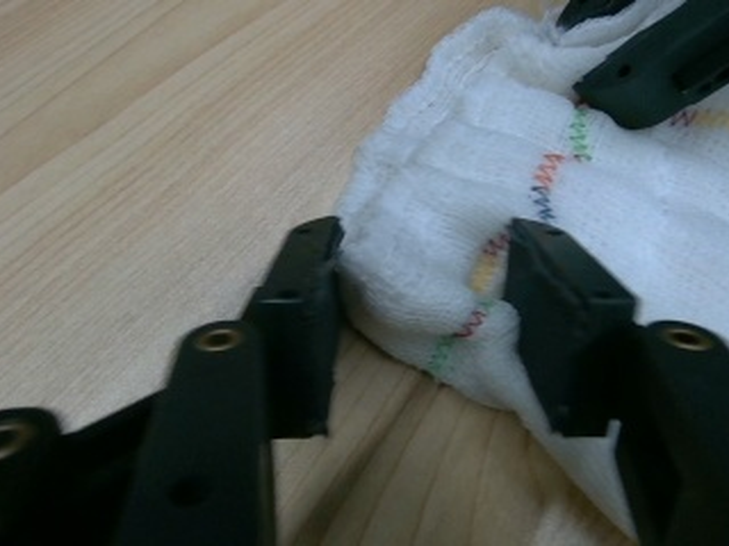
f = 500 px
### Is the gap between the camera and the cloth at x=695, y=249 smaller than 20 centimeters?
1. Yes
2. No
1

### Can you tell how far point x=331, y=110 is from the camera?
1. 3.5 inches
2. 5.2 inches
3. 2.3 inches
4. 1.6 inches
2

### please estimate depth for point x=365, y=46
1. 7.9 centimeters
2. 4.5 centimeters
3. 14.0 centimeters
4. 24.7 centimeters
3

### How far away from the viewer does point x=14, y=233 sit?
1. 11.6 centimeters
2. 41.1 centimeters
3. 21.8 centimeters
1

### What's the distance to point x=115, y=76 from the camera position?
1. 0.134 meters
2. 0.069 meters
1

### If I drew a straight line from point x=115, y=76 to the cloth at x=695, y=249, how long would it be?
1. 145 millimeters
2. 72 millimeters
1

